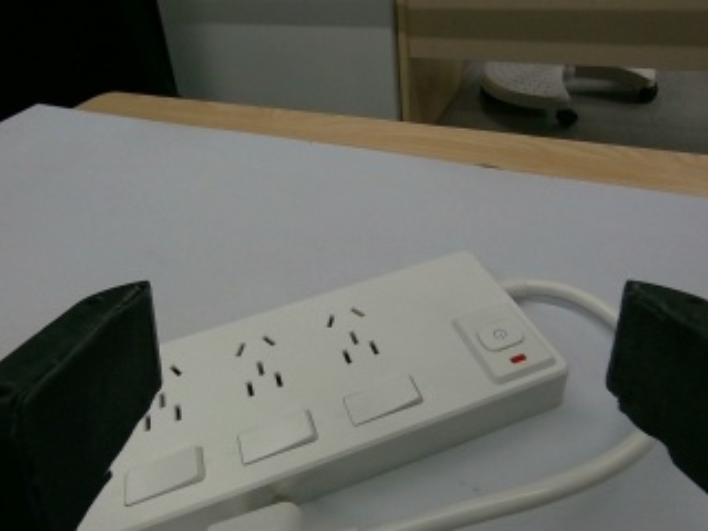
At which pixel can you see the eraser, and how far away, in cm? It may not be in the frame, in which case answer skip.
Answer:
skip
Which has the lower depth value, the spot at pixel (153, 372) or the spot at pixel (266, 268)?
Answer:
The spot at pixel (153, 372) is closest.
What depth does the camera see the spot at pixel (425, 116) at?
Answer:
About 160.5cm from the camera.
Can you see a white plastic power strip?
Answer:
yes
